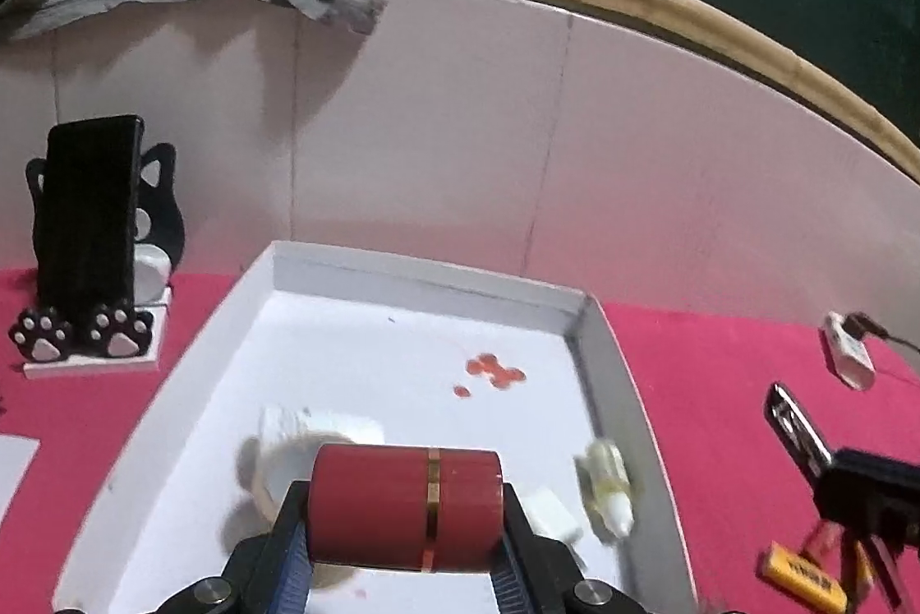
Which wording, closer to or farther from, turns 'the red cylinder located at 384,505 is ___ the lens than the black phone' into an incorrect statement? Farther from
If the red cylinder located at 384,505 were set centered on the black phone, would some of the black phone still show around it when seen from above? Yes
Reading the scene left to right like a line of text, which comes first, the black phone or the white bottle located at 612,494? The black phone
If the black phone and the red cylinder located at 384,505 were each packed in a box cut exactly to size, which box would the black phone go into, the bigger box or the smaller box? The bigger box
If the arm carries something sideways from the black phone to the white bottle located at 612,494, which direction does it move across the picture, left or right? Right
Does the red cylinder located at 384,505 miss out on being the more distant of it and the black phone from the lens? Yes
